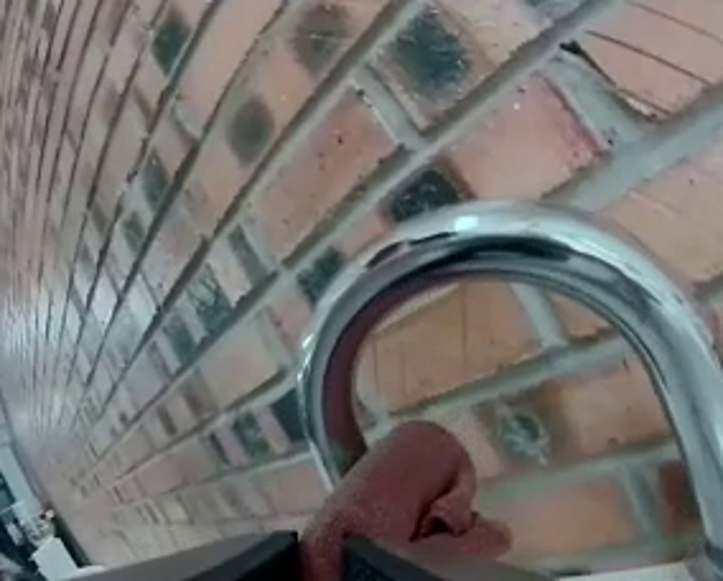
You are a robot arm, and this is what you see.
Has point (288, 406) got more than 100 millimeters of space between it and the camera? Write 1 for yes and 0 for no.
1

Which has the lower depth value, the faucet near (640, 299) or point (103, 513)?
The faucet near (640, 299), I think.

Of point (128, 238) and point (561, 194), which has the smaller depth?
Point (561, 194), it seems.

